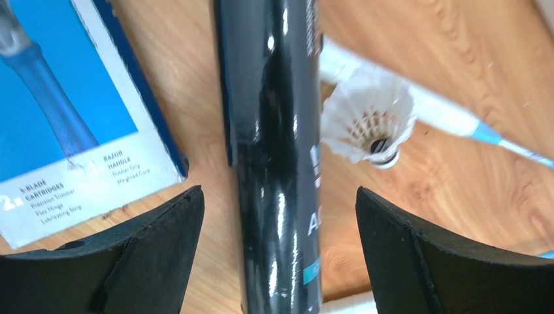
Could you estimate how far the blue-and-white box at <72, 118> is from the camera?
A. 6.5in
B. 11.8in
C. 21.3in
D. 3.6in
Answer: A
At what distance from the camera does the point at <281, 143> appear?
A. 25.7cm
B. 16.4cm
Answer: B
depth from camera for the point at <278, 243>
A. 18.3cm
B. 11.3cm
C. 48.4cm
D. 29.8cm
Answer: A
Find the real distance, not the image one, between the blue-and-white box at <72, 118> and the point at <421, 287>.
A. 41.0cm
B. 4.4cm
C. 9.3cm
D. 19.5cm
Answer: D
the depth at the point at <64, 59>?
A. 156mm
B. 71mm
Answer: A
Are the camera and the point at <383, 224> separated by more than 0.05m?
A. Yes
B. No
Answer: A
